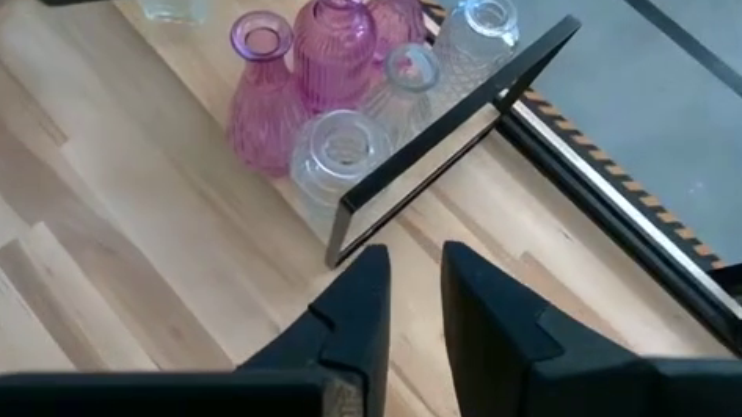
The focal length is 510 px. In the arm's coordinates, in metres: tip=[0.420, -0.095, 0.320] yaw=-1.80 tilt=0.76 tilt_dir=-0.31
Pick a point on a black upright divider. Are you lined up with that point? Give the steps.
Black upright divider: pixel (460, 116)
Where the gripper would land if lowered straight down: (350, 355)
Gap right in the image: about 0.055 m
Gap up in the image: about 0.123 m
Image right, in the arm's axes = (cos(yaw), sin(yaw)) = (cos(-1.80), sin(-1.80)) = (-0.227, -0.974)
Image up, in the arm's axes = (-sin(yaw), cos(yaw)) = (0.974, -0.227)
Move = gap right * image right + gap up * image up = 0.055 * (-0.227, -0.974) + 0.123 * (0.974, -0.227) = (0.107, -0.081) m
New position = tip + move = (0.420, -0.095) + (0.107, -0.081) = (0.527, -0.176) m
Distance to move = sqrt(0.107^2 + (-0.081)^2) = 0.134 m
Lined up (within 0.02 m)? 0.134 >= 0.02, so no
